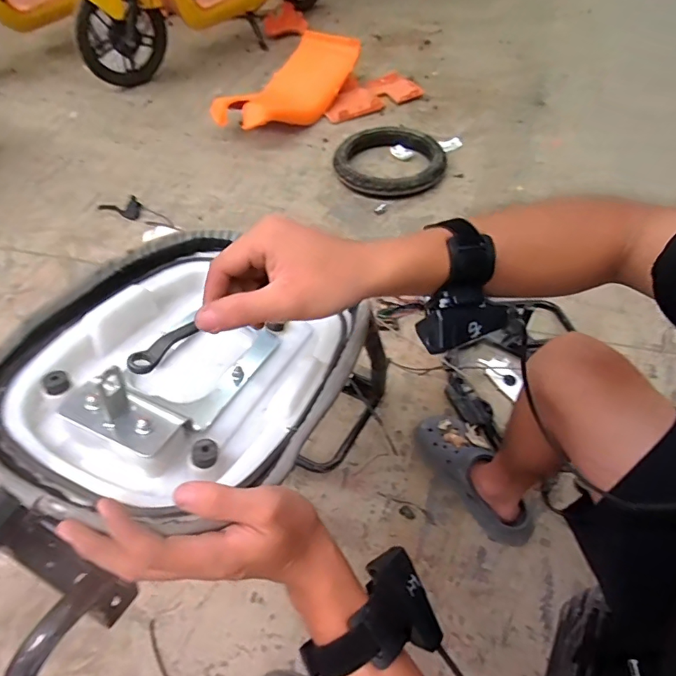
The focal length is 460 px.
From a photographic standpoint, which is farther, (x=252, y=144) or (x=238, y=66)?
(x=238, y=66)

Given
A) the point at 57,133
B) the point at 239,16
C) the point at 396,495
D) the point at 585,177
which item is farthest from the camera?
the point at 239,16

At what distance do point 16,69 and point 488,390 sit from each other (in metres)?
2.28

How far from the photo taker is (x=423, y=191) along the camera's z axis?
4.663ft

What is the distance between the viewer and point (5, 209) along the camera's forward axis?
1483mm

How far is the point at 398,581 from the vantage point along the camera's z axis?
1.163 feet

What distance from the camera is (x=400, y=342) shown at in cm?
109.9

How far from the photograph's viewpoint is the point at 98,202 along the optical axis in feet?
4.80

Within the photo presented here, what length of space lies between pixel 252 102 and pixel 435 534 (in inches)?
56.25

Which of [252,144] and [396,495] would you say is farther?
[252,144]

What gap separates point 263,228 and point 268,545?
202 millimetres

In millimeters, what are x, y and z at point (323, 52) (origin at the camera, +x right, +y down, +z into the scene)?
(-49, -974, 1578)

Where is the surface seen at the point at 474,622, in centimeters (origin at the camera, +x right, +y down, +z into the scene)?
(22.5, 46.9, 76.1)

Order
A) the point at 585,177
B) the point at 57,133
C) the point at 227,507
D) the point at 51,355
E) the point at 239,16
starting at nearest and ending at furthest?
1. the point at 227,507
2. the point at 51,355
3. the point at 585,177
4. the point at 57,133
5. the point at 239,16

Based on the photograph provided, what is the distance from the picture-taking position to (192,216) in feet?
4.67

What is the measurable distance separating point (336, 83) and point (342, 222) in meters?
0.62

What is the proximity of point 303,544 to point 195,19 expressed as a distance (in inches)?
79.96

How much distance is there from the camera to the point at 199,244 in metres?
0.55

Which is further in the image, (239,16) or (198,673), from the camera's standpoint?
(239,16)

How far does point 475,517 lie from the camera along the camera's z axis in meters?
0.85

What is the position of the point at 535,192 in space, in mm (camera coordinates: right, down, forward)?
(602, -444, 1412)

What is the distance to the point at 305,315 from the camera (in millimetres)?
311

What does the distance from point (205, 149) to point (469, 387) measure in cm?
124.8
